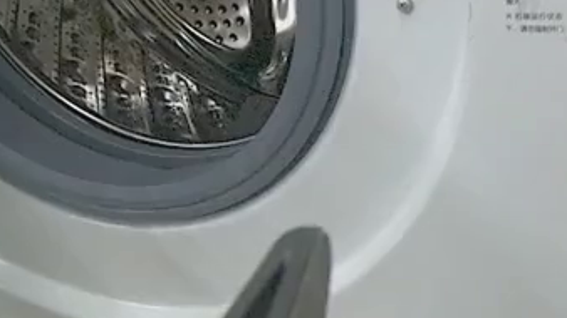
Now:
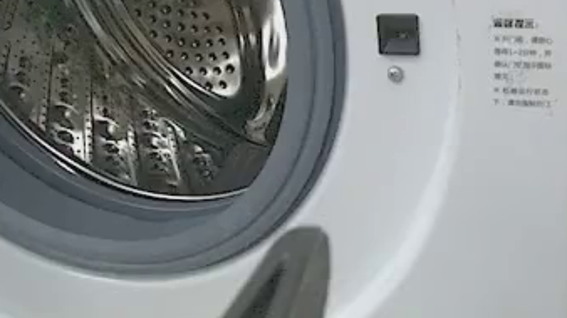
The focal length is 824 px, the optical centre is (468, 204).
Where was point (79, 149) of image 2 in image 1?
[92, 103]
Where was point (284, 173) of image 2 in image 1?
[295, 113]
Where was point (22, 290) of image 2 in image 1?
[42, 240]
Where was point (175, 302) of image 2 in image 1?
[189, 245]
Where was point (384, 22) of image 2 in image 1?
out of view
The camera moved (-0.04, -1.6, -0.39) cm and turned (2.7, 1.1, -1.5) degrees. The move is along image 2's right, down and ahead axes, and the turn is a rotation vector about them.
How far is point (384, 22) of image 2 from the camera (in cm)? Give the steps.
Match in image 1: out of view, so can't triangulate
Estimated depth ≈ 42.6 cm
